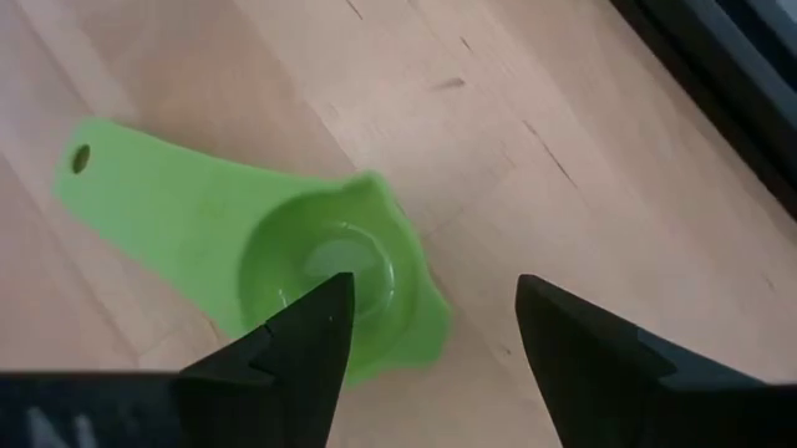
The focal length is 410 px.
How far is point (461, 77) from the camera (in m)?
0.133
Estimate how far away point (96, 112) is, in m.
0.137
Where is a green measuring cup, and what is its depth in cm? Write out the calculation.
Position in the image: (244, 232)
Edges: (222, 329), (282, 175)
Apparent span = √((282 − 222)² + (329 − 175)²) = 165 px
True span ≈ 4.5 cm
Distance from the camera = focal length × true span ÷ apparent span = 410 × 4.5 ÷ 165 = 11.2 cm
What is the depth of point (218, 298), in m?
0.110
